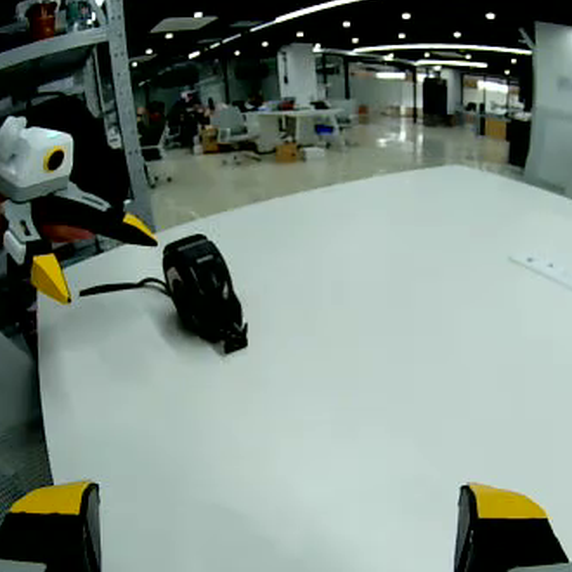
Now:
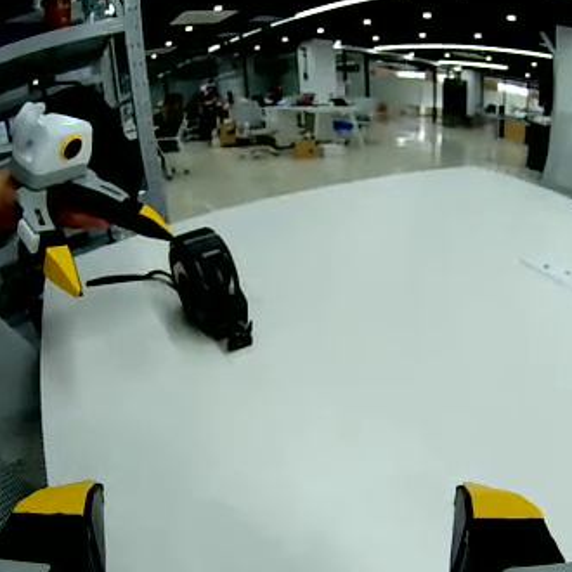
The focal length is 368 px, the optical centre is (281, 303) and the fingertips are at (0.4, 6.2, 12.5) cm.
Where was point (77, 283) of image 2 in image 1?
[66, 293]
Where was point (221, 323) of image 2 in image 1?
[215, 326]
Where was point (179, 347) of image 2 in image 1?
[175, 352]
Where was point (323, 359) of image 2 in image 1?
[317, 358]
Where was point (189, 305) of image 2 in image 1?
[184, 310]
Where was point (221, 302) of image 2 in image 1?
[215, 306]
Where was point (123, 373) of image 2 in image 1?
[119, 380]
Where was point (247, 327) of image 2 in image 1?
[242, 329]
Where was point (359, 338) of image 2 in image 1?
[352, 337]
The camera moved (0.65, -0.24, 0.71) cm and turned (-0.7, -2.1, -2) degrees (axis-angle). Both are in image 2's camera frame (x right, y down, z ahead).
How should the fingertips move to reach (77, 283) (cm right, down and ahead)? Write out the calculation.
Same point in image 1: (66, 293)
Lens distortion: too large to triangulate
Estimated depth ≈ 27.6 cm
Right of the camera ≈ -17.3 cm
Down from the camera ≈ -1.7 cm
From the fingertips = (right, down, depth) - fingertips = (-17.3, -1.7, 27.6) - (0.4, 6.2, 12.5) = (-17.7, -7.9, 15.1) cm
Between the fingers? no
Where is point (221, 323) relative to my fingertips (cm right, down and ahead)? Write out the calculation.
Same point in image 1: (215, 326)
Lens distortion: small
With the camera's turn undone = (215, 326) rotated by (0.7, 2.1, 2) degrees = (228, 319)
Shift in x = 228 - 221 = 7 px, too small to triangulate
Estimated depth ≈ 32.7 cm
Right of the camera ≈ -5.5 cm
Down from the camera ≈ 1.8 cm
From the fingertips = (right, down, depth) - fingertips = (-5.5, 1.8, 32.7) - (0.4, 6.2, 12.5) = (-5.9, -4.4, 20.2) cm
Between the fingers? no
